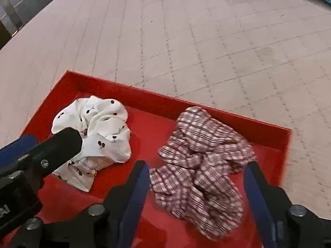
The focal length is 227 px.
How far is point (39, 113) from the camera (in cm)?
19.6
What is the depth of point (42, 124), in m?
0.201
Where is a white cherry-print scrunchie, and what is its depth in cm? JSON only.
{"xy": [96, 132], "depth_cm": 17.0}
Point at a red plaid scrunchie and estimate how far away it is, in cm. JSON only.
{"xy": [199, 173], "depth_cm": 14.5}
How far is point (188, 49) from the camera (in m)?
0.268
